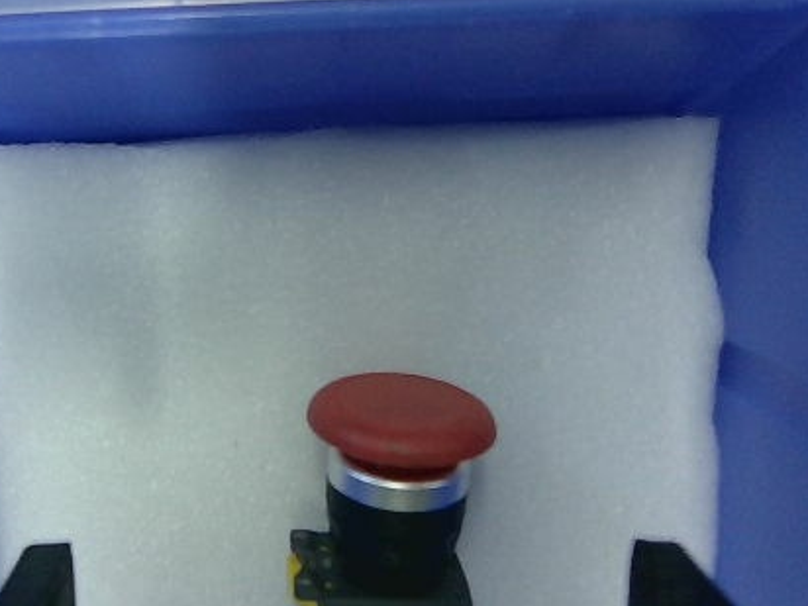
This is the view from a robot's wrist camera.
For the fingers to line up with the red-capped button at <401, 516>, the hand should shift 0.9 cm right.
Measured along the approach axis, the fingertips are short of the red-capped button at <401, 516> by 1.9 cm.
